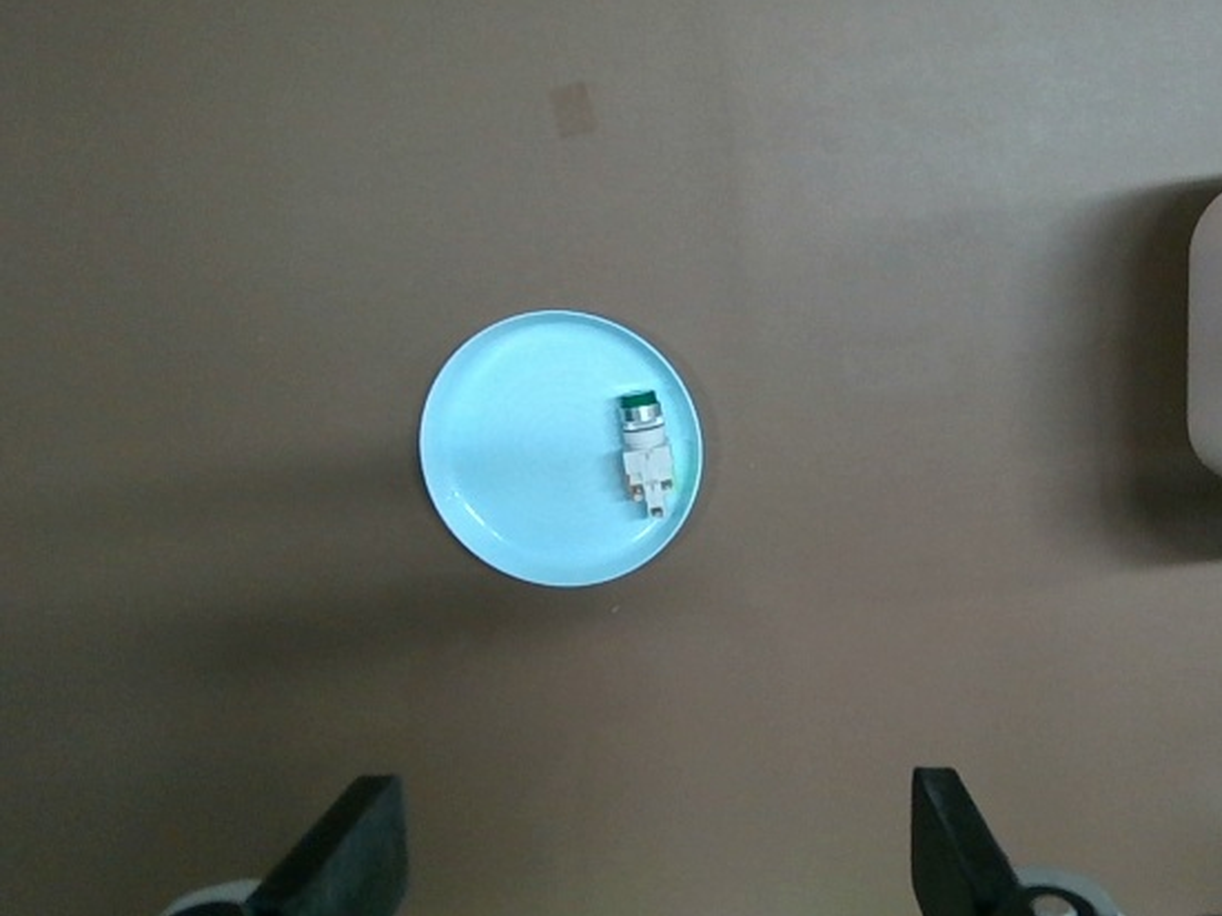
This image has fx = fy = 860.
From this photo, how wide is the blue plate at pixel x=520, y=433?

18.4 cm

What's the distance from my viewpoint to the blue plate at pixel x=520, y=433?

57.2 cm

